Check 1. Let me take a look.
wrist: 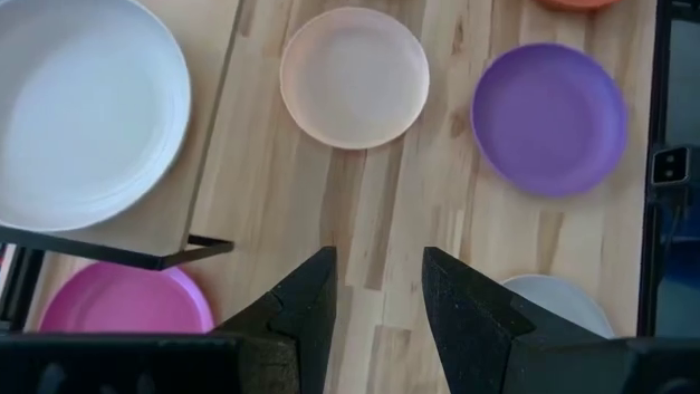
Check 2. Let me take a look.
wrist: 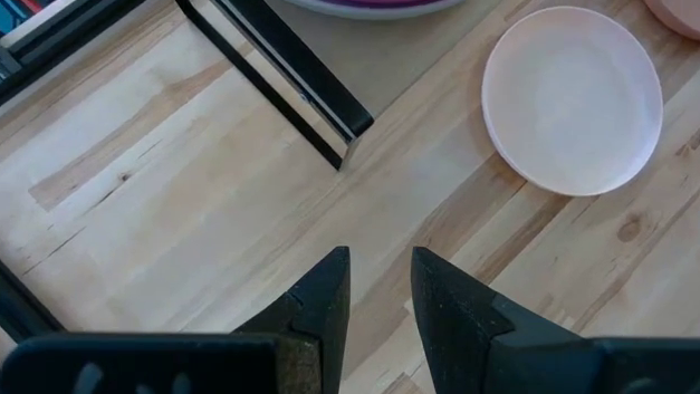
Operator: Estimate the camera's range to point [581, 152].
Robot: 361 millimetres
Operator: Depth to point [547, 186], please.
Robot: 338 millimetres
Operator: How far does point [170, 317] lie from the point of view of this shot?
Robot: 307 millimetres
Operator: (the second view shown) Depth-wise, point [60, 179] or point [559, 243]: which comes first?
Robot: point [60, 179]
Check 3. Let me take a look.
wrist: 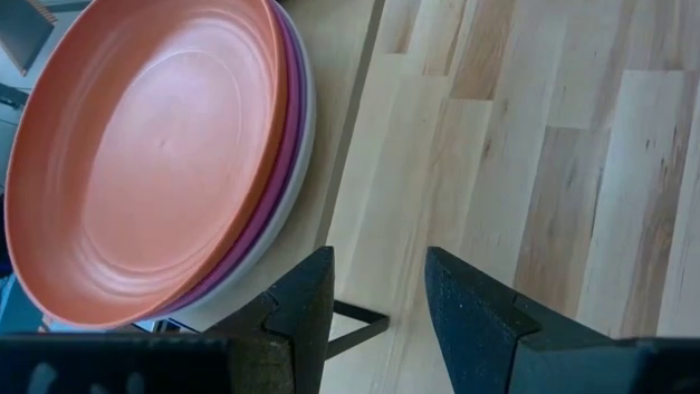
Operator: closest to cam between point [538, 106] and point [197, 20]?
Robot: point [197, 20]
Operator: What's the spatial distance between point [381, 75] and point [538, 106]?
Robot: 151 millimetres
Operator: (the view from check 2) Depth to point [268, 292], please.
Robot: 318 millimetres
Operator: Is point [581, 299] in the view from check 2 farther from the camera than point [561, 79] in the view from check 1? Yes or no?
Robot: no
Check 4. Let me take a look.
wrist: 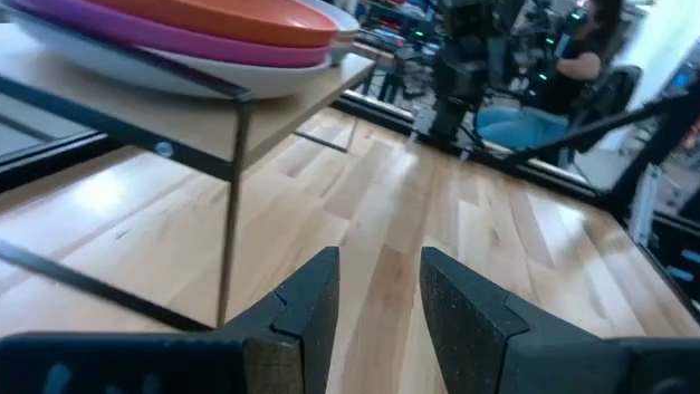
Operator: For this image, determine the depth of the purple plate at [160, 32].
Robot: 162 millimetres
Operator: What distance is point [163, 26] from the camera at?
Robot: 161 millimetres
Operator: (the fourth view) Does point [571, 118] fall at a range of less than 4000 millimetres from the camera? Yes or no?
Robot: yes
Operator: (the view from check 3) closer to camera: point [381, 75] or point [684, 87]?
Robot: point [684, 87]
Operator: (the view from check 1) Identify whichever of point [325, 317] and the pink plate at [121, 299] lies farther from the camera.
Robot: the pink plate at [121, 299]
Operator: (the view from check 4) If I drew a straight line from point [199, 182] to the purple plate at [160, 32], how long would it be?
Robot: 255 millimetres
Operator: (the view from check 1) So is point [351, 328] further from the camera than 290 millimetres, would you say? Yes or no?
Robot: yes
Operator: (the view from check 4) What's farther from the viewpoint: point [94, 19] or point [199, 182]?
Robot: point [199, 182]
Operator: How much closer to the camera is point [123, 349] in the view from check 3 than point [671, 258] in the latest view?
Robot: 725 millimetres
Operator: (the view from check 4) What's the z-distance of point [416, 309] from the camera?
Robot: 326 millimetres
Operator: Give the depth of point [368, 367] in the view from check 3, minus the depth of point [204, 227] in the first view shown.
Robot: -137 millimetres
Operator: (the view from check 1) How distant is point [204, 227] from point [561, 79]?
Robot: 498 millimetres
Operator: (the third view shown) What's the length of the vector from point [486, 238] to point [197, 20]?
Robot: 253 millimetres
